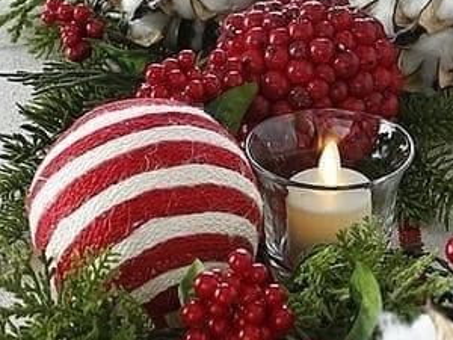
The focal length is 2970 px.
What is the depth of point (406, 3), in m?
1.42
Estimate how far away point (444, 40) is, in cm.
142.4
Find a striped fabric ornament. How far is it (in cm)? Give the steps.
Pixel: (145, 195)
Edge pixels: (27, 195), (258, 195)
Size in the image = 258 - 27 = 231 px
True size ≈ 9.5 cm
Distance = focal length · true size / size in the image = 2970 · 9.5 / 231 = 122.1 cm
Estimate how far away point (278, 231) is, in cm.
128.2
